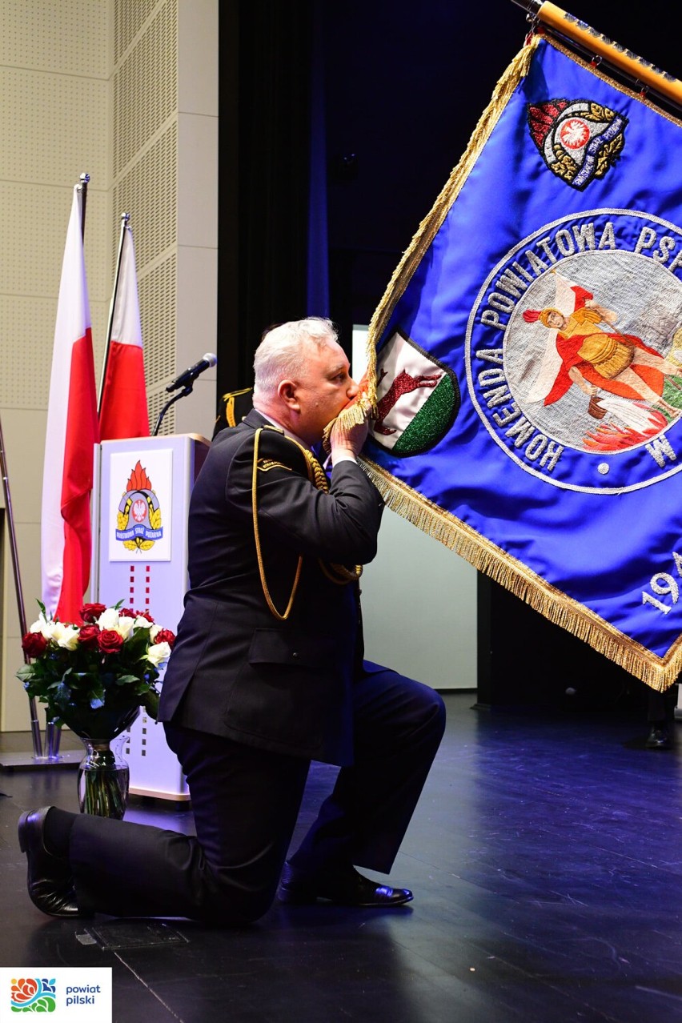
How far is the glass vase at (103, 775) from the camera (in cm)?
288.1
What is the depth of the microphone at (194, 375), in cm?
370.1
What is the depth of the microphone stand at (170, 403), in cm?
372.1
